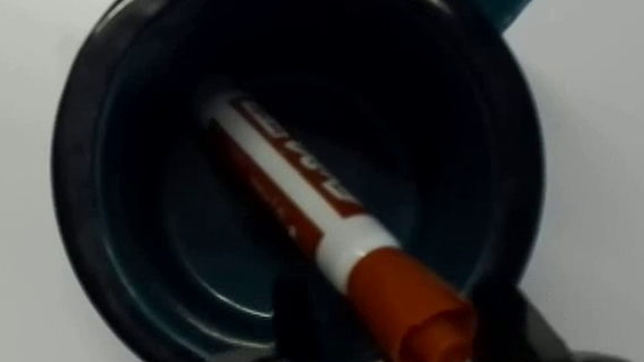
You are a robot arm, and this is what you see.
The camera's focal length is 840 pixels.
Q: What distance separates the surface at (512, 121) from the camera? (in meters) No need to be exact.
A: 0.18 m.
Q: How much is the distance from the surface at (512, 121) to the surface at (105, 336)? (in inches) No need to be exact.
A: 6 in.
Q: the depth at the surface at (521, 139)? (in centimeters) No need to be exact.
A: 18 cm.
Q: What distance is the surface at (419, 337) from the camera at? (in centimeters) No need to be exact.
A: 16 cm.
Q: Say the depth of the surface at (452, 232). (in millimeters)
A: 203 mm.
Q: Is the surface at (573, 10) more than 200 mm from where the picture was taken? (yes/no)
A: Yes.
